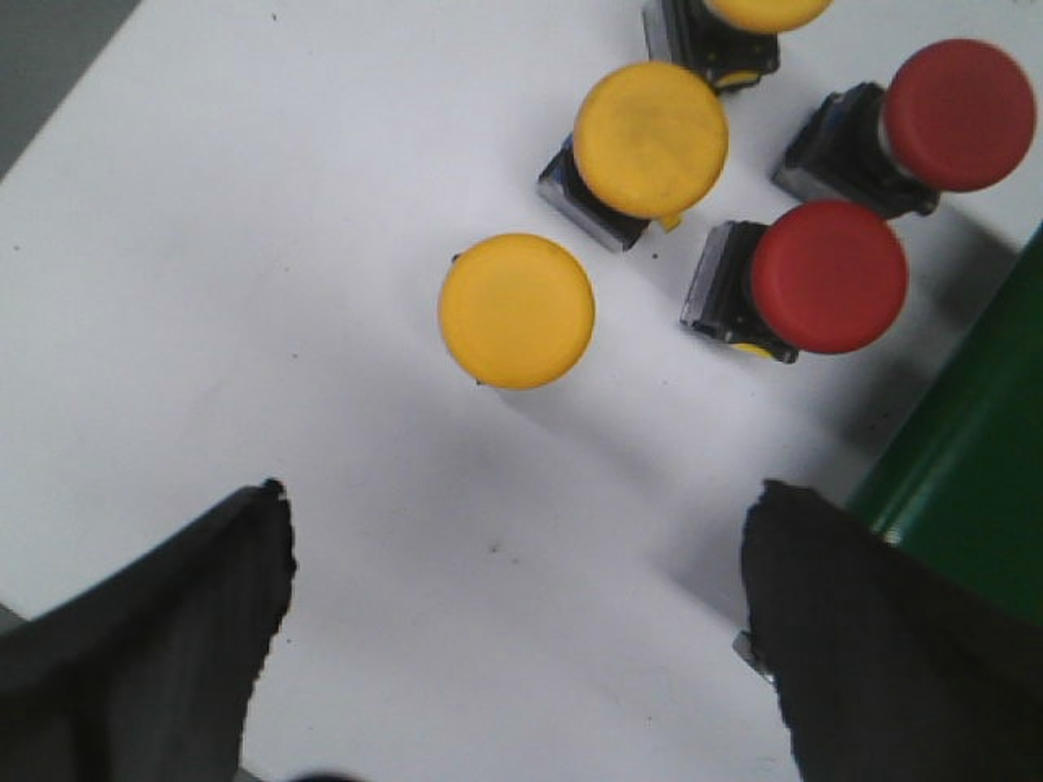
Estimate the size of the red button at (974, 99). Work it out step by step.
Physical size: about 3.7 cm
Opposite edges: (907, 167), (1013, 61)
Apparent size = sqrt((1013 - 907)^2 + (167 - 61)^2) = 150 px
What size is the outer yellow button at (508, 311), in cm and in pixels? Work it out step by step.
Physical size: about 3.7 cm
Opposite edges: (440, 311), (594, 311)
Apparent size = 594 - 440 = 154 px
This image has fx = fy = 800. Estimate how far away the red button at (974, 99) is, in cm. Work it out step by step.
Depth = focal length * physical size / apparent size = 800 * 3.7 / 150 = 19.7 cm
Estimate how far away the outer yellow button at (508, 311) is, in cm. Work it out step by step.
Depth = focal length * physical size / apparent size = 800 * 3.7 / 154 = 19.2 cm
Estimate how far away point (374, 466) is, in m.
0.26
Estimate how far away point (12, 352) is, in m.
0.26
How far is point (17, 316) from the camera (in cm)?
25.6
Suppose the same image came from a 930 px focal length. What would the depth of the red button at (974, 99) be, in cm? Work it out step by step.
Depth = focal length * physical size / apparent size = 930 * 3.7 / 150 = 22.9 cm
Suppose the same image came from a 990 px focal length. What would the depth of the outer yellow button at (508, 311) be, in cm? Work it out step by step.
Depth = focal length * physical size / apparent size = 990 * 3.7 / 154 = 23.8 cm
